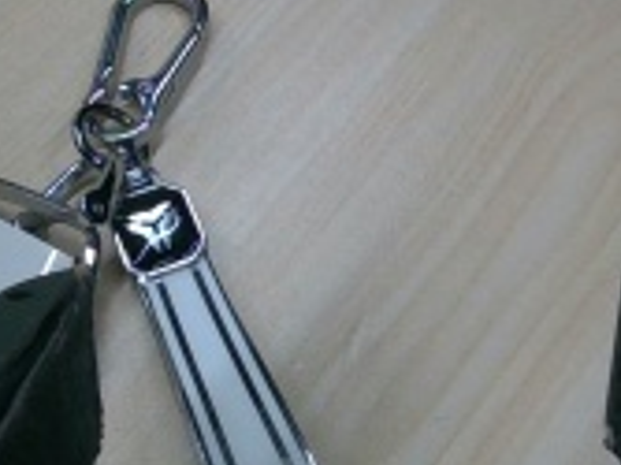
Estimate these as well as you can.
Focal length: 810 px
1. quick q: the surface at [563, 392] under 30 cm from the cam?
yes
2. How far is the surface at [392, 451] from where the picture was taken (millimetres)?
Estimated at 148 mm.
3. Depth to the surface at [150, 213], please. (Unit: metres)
Estimated at 0.156 m.
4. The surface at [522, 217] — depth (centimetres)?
I'd say 17.3 cm.
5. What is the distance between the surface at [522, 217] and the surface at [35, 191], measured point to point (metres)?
About 0.100 m, straight-line.
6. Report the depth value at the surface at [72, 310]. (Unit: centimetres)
Depth: 9.1 cm.
